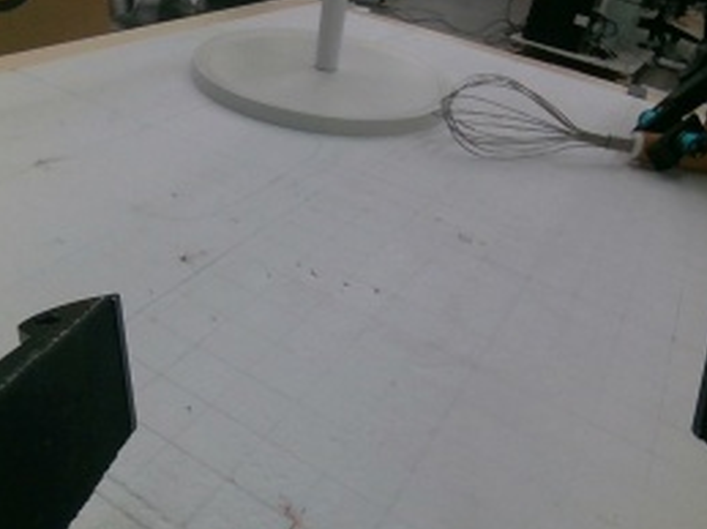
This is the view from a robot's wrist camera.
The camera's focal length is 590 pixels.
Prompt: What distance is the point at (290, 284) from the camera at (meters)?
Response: Close to 0.271 m.

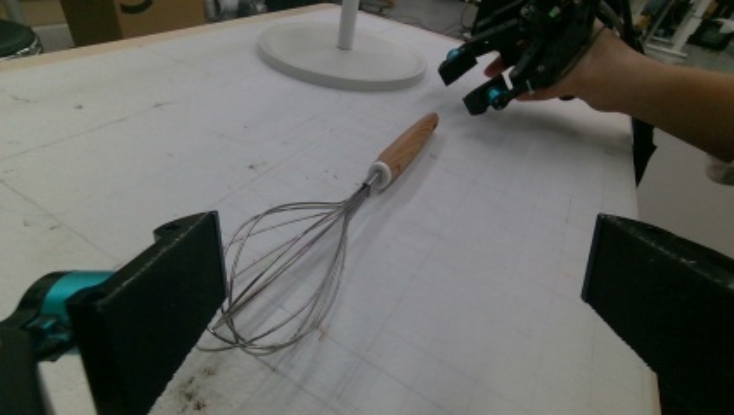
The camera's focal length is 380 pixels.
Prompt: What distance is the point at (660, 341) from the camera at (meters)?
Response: Close to 0.070 m.

